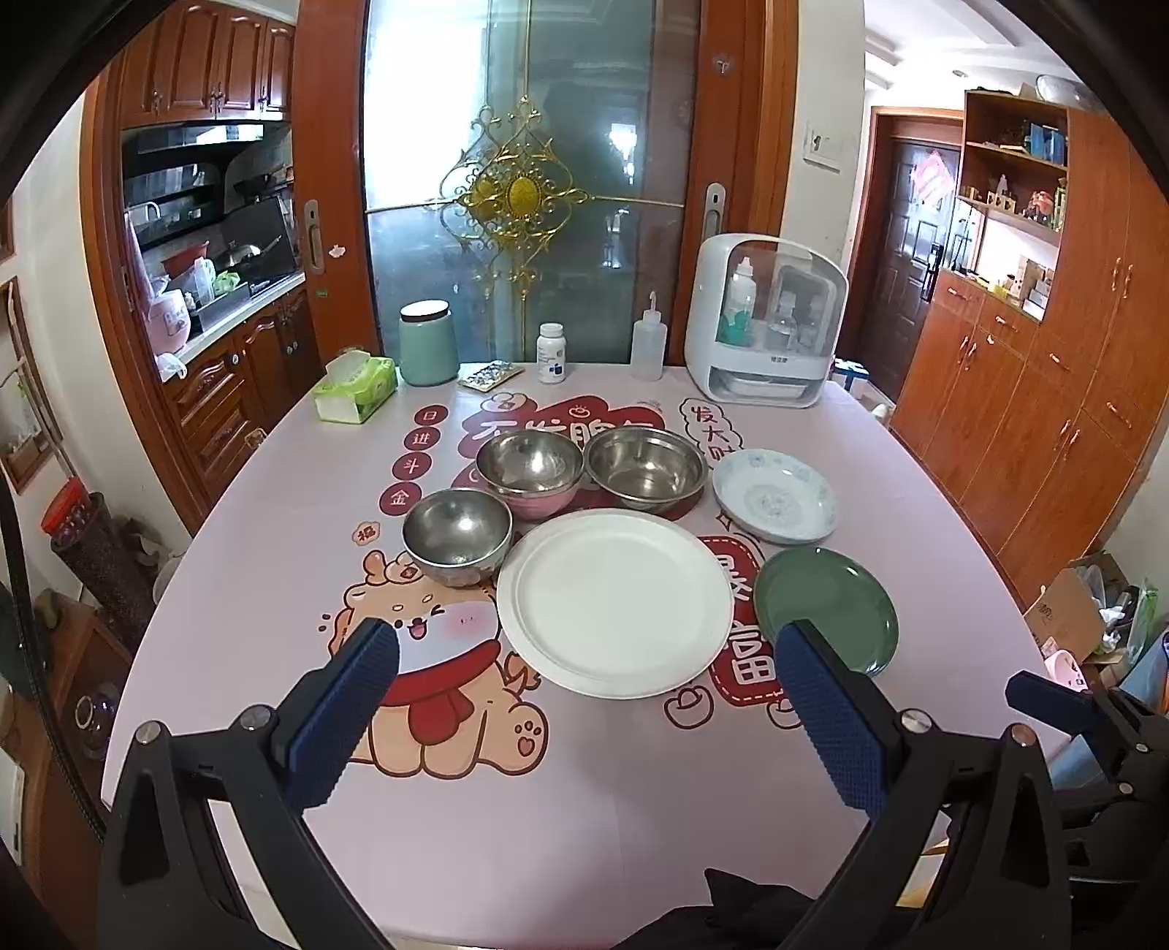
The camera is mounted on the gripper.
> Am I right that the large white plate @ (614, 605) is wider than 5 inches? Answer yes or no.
Yes
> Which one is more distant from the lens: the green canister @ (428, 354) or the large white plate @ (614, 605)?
The green canister
